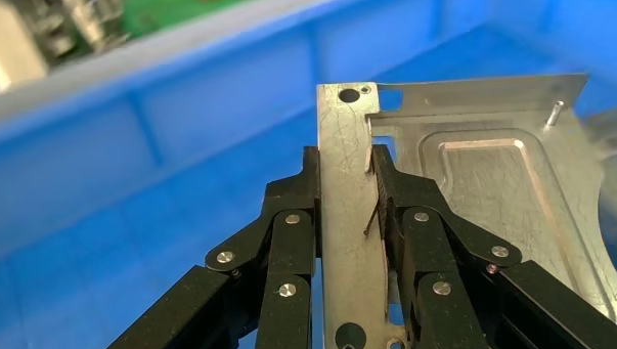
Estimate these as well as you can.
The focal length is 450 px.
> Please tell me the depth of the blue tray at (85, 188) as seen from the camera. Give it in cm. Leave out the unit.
30.1
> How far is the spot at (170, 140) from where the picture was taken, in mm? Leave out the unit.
318
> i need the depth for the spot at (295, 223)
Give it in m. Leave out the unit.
0.121
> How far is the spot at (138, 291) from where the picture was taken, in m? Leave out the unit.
0.267
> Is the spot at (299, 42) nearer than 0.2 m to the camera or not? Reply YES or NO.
NO
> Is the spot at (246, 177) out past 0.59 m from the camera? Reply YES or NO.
NO
